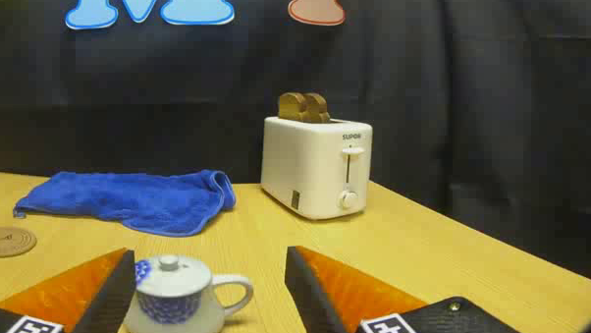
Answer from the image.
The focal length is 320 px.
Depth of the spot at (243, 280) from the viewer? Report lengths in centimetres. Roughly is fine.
24 centimetres
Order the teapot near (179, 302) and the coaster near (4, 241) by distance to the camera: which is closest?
the teapot
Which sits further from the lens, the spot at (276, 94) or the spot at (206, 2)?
the spot at (276, 94)
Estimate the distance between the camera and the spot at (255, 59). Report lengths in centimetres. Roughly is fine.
65 centimetres
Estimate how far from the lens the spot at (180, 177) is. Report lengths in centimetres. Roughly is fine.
56 centimetres
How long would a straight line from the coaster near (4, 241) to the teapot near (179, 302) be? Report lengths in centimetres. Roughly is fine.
30 centimetres
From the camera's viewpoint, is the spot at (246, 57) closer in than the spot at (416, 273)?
no
